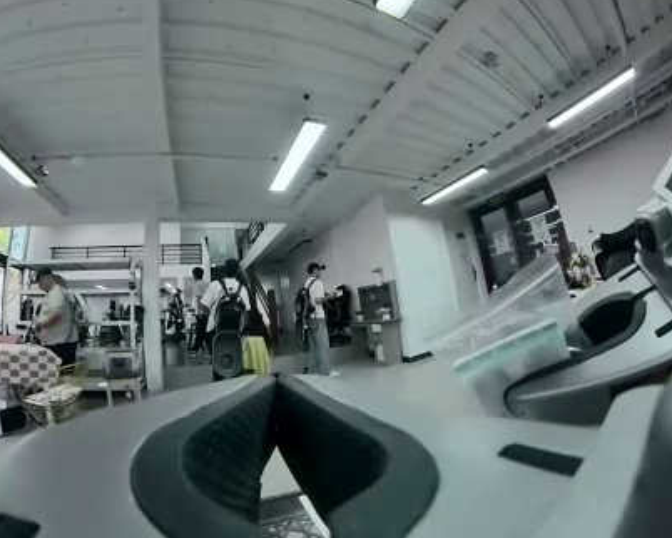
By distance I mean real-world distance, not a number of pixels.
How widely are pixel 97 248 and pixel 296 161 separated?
218.52 inches

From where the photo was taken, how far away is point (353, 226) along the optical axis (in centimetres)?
475.8

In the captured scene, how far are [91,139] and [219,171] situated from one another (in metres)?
1.588

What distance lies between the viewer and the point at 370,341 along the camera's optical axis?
415.2 cm

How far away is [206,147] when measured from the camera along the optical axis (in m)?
2.354

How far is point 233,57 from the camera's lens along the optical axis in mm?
1422

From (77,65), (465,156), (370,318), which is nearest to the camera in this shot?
(77,65)

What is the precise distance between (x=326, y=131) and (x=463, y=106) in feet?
5.228

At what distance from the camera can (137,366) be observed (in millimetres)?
2431

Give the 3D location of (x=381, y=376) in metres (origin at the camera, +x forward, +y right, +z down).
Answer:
(3.267, 0.637, 1.409)

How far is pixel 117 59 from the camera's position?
1.017 m

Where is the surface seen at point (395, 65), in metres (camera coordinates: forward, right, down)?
(1.845, 0.602, -1.723)

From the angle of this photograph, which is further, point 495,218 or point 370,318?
point 495,218

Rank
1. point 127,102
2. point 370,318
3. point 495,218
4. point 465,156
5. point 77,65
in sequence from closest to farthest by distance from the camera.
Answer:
point 77,65 → point 127,102 → point 465,156 → point 370,318 → point 495,218

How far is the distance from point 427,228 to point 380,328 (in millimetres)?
2036

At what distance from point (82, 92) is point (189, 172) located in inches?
64.12

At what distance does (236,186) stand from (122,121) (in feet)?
5.993

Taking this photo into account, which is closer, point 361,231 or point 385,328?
point 385,328

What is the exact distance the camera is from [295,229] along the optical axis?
501.2 centimetres

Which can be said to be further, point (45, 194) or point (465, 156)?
point (465, 156)

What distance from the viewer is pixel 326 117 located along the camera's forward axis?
92.83 inches

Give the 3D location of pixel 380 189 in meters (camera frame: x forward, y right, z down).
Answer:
(4.169, 0.768, -1.311)

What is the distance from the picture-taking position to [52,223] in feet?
8.005
